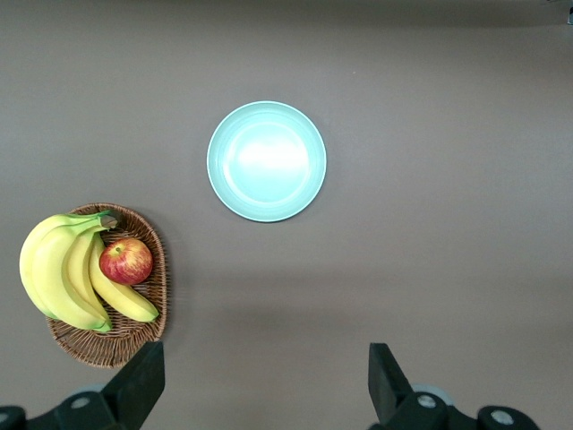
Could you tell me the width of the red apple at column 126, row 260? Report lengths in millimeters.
I'd put it at 79 mm.

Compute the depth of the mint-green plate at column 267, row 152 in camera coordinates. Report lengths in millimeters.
It's roughly 586 mm from the lens.

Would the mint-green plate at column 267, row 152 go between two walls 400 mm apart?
Yes

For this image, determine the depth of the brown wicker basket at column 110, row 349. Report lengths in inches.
Around 23.5 in.

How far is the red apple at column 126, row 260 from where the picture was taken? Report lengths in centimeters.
53.3 cm from the camera.

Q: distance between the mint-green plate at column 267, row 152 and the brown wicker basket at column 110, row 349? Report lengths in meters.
Straight line: 0.435 m.

